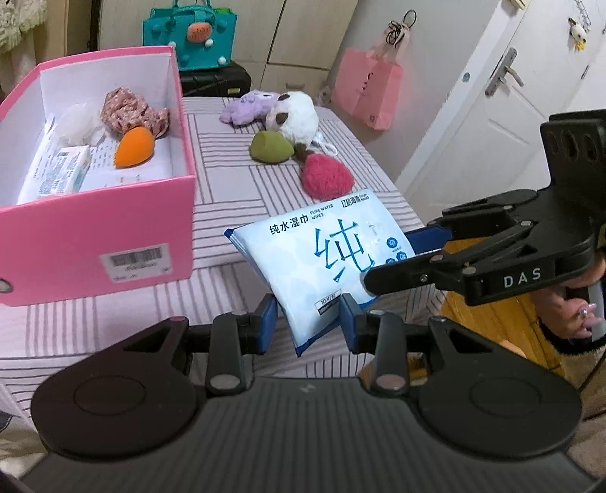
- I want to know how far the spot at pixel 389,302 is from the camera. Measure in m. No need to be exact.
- The spot at pixel 389,302 sits about 0.28 m away.
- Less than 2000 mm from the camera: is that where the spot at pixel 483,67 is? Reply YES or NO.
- YES
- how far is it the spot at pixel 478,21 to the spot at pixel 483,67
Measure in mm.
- 162 mm
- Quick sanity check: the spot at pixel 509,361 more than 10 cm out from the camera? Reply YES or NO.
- NO
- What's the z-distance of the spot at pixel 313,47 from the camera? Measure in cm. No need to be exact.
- Somewhere near 107 cm.
